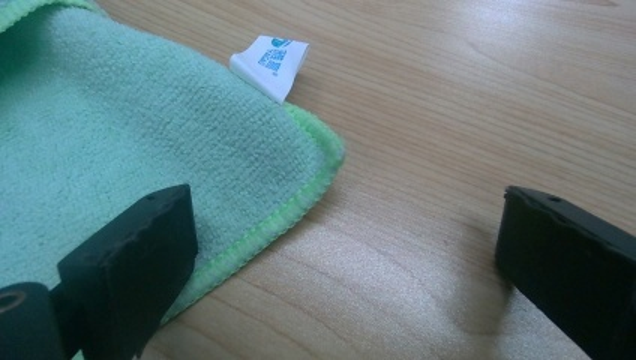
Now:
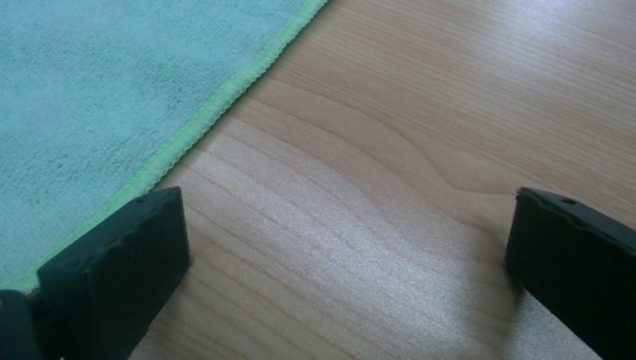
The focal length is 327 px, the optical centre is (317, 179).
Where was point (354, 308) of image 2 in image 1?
out of view
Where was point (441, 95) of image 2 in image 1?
[435, 199]
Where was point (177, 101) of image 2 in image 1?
hidden
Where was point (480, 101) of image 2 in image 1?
[481, 203]
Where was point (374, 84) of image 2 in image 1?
[356, 193]
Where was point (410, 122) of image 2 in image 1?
[403, 242]
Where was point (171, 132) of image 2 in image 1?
hidden
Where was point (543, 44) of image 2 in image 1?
[541, 118]
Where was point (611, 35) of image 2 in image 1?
[611, 100]
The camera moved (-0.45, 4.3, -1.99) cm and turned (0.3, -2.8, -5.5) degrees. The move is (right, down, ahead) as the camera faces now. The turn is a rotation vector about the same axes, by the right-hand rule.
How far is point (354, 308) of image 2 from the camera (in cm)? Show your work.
In image 1: out of view, so can't triangulate
Depth by eye ≈ 9.1 cm
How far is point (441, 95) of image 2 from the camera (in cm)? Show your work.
In image 1: (435, 199)
Lens distortion: small
Corrected for the turn = (435, 199) rotated by (-0.3, 2.8, 5.5) degrees = (451, 213)
Disparity in y = 213 − 95 = 118 px
Pixels from centre = 213 − 179 = 34 px
Depth = (focal length × move down − pixels from centre × move ahead) ÷ disparity = (327 × 4.3 − 34 × (-1.99)) ÷ 118 = (1406.1 − (-67.66)) ÷ 118 = 1473.76 ÷ 118 = 12.5 cm
